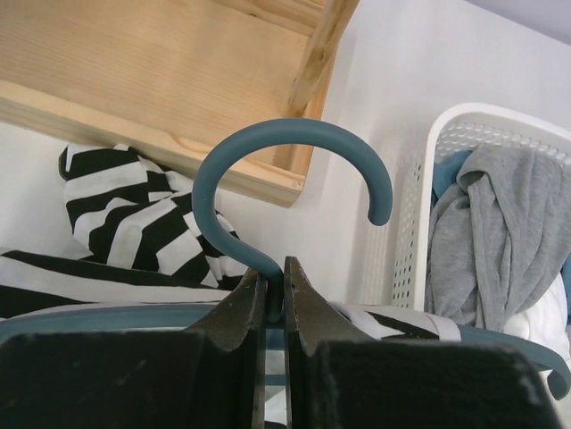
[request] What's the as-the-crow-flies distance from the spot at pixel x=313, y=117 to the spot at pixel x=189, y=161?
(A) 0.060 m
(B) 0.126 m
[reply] (B) 0.126 m
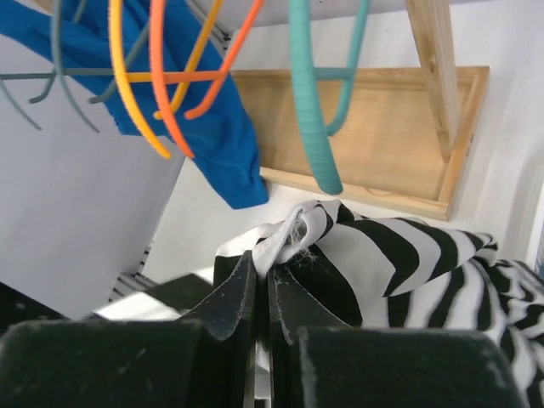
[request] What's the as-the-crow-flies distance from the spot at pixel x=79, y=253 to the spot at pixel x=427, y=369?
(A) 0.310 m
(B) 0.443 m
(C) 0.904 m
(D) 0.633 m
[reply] (C) 0.904 m
